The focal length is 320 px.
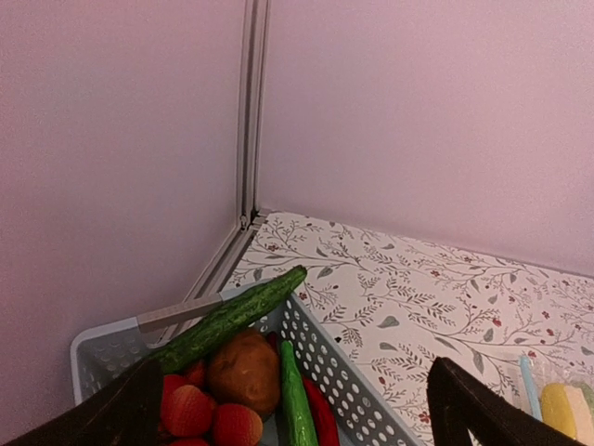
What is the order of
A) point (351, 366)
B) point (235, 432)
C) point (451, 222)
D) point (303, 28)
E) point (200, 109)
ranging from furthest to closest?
point (451, 222), point (303, 28), point (200, 109), point (351, 366), point (235, 432)

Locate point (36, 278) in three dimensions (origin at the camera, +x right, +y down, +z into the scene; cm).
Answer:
(-17.8, 4.1, 16.6)

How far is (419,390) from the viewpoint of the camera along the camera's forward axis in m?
0.29

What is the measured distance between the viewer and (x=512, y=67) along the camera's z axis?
14.92 inches

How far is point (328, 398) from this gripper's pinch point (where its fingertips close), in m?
0.21

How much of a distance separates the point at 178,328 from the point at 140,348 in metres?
0.04

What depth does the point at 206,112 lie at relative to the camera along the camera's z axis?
382 mm

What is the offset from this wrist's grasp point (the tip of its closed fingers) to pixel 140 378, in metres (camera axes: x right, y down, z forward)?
(-0.047, -0.003, -0.014)

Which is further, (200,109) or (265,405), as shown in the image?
(200,109)

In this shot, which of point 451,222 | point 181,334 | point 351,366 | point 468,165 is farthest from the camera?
point 451,222

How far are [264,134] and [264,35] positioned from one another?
0.17 meters

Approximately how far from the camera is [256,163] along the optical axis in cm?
56.0

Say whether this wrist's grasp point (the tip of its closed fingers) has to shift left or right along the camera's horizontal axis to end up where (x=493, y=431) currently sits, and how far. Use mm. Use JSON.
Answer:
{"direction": "right", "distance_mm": 47}

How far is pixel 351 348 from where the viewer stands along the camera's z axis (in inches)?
13.39

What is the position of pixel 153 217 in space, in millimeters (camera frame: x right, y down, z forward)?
(-149, -1, 314)

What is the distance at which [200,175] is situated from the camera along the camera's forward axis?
0.41 m

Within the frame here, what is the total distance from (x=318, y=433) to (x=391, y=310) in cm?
20.7

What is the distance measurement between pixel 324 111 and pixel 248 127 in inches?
5.14

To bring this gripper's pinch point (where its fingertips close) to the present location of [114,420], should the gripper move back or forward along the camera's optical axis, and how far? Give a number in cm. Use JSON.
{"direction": "back", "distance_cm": 3.1}

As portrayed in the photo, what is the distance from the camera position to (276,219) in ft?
1.83

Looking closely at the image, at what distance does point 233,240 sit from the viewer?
52.1cm

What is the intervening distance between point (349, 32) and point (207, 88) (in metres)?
0.23

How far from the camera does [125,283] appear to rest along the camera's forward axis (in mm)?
279

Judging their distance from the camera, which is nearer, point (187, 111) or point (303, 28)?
point (187, 111)

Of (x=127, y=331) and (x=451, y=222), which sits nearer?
(x=127, y=331)

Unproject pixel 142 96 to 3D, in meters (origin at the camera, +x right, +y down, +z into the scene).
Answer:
(-0.135, -0.109, 0.246)

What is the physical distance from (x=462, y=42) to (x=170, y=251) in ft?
1.68
